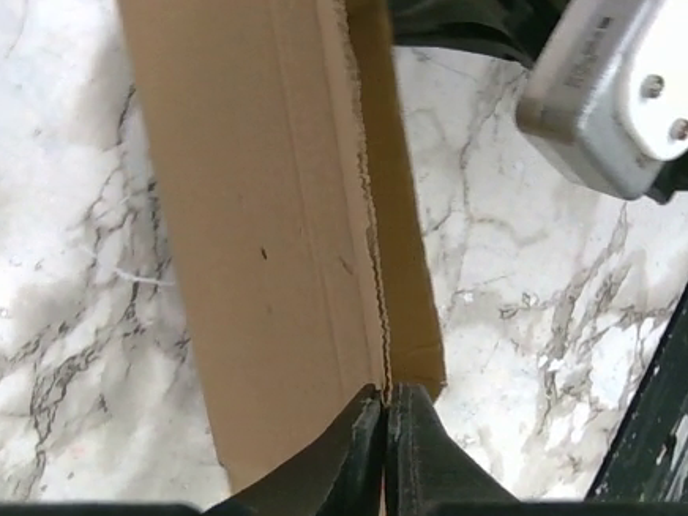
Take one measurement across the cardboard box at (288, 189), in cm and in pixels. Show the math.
Real size: about 9.9 cm
Edge pixels: (166, 216), (408, 163)
Apparent size = sqrt((408 - 166)^2 + (216 - 163)^2) = 248 px
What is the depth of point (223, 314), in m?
0.228
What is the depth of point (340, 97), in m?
0.149
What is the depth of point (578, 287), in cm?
38.9
